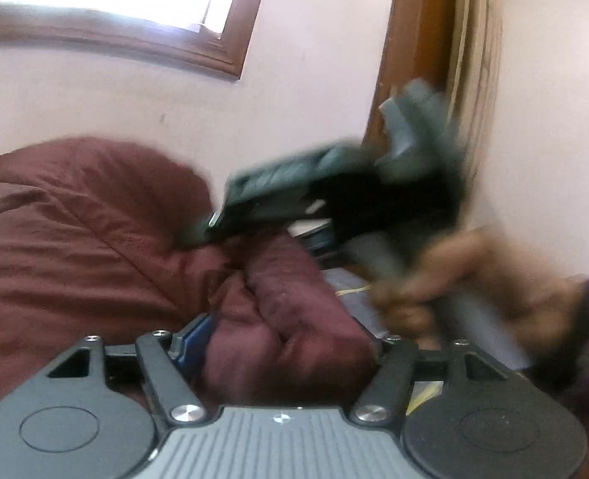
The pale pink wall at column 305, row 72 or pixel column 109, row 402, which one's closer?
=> Pixel column 109, row 402
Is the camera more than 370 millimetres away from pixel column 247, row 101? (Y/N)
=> Y
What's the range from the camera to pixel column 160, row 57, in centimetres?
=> 48.9 centimetres
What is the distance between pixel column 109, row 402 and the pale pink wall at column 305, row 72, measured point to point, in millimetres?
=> 847 millimetres
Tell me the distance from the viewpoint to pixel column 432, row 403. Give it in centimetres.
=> 5.9 centimetres
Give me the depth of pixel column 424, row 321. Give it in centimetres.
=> 14.7 centimetres
